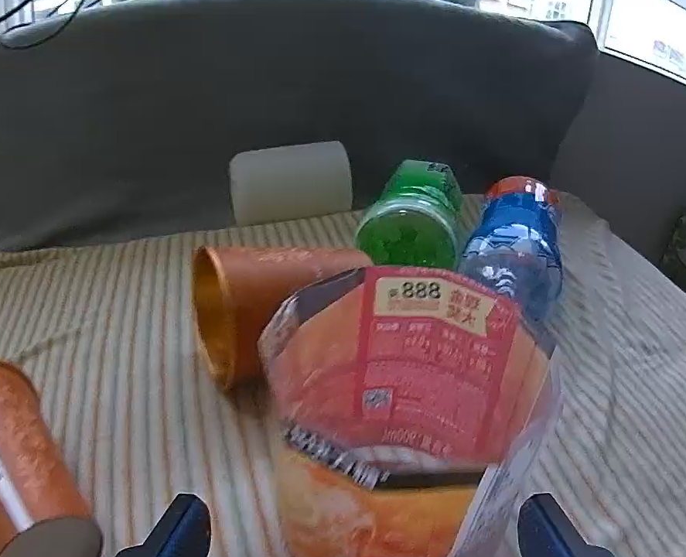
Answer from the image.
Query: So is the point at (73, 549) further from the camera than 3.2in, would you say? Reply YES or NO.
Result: YES
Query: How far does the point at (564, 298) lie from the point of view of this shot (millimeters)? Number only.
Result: 320
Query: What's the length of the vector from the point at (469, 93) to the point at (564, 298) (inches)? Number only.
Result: 9.2
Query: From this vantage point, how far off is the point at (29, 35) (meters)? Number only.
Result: 0.298
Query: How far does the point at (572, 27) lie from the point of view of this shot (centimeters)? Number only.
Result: 43.2
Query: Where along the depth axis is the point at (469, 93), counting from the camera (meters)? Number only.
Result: 0.440
